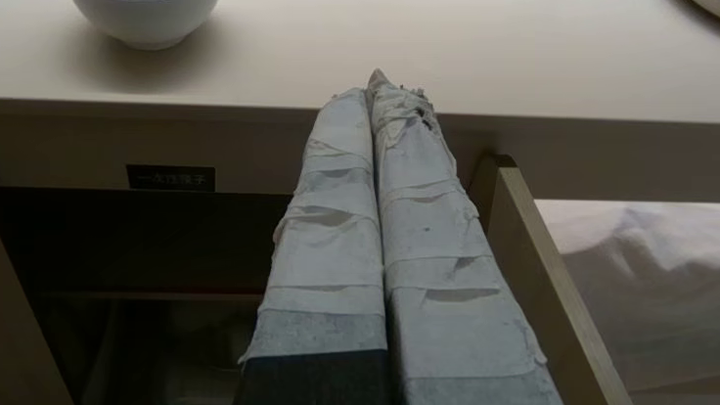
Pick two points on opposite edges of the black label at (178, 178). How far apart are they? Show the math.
Physical span ≈ 6.8 cm
Opposite edges: (127, 177), (214, 179)
Span in pixels = √((214 − 127)² + (179 − 177)²) = 87 px
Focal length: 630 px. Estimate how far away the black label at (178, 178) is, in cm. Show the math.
Depth = focal length × physical span ÷ span in pixels = 630 × 6.8 ÷ 87 = 49.2 cm
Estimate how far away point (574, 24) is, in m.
0.547
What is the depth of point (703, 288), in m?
0.772
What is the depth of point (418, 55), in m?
0.497
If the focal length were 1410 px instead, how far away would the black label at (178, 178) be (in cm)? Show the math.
Depth = focal length × physical span ÷ span in pixels = 1410 × 6.8 ÷ 87 = 110.2 cm
